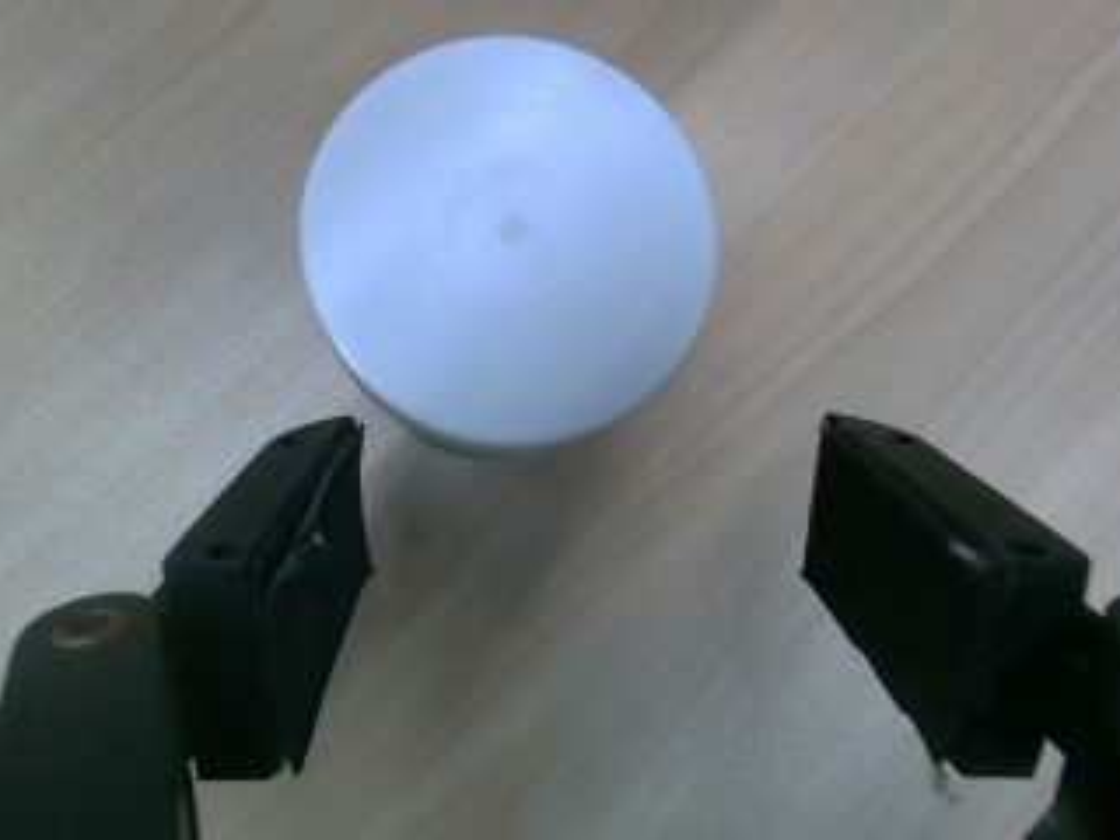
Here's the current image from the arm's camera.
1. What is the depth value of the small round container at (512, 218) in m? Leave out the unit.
0.073
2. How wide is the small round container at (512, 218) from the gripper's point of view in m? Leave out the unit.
0.040
